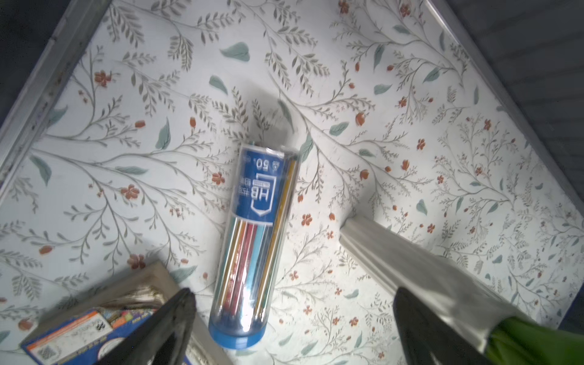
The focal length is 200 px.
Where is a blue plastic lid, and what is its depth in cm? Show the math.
Pixel: (234, 342)
Edge pixels: (210, 333), (261, 338)
Apparent size = √((261 − 210)² + (338 − 333)²) = 51 px
Physical size ≈ 5.3 cm
Distance from the camera = focal length × physical size ÷ apparent size = 200 × 5.3 ÷ 51 = 20.8 cm
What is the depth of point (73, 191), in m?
0.203
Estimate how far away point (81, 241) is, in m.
0.210
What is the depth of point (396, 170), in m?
0.314
